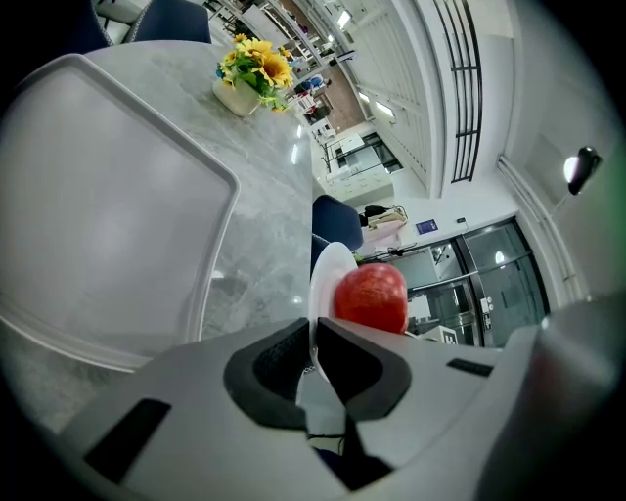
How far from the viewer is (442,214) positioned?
261.6 cm

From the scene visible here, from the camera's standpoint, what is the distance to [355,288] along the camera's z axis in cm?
12.8

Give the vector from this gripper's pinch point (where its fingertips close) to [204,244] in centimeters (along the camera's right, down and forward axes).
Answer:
(-13.8, -6.1, 4.6)

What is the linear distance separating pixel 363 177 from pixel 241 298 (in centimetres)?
430.4

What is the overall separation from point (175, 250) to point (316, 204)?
81.5 cm

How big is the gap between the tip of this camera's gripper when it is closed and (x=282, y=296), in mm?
176

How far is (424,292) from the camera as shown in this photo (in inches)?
100.85

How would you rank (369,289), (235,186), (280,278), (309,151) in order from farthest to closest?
(309,151) > (280,278) > (235,186) > (369,289)

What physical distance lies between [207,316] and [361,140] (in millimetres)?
6199

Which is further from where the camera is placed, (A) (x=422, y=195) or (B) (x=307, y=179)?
(A) (x=422, y=195)

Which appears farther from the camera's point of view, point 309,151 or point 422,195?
point 422,195

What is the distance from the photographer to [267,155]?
1.121 ft

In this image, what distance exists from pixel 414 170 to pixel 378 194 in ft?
4.62

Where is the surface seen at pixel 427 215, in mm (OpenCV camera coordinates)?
(2599, -774, 2791)

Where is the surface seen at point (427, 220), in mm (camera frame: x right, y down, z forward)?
(2554, -652, 2755)

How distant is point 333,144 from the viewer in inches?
198.74

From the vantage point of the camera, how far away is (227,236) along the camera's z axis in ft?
0.66

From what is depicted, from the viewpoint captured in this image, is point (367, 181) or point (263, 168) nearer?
point (263, 168)

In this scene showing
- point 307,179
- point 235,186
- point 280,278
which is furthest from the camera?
point 307,179

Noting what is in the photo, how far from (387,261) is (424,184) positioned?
2267mm

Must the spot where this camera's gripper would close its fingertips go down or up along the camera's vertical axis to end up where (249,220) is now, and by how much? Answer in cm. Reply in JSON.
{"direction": "up", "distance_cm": 10.6}

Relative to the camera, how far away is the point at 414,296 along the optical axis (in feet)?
8.64

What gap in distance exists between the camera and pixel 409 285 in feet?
8.98

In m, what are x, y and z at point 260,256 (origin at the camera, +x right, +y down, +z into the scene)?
(-0.090, 0.012, 0.250)

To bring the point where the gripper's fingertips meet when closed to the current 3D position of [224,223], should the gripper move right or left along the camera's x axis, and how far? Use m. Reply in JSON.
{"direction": "left", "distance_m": 0.121}

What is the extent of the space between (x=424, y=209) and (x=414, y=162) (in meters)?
1.54

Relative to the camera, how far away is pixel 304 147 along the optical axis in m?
0.62
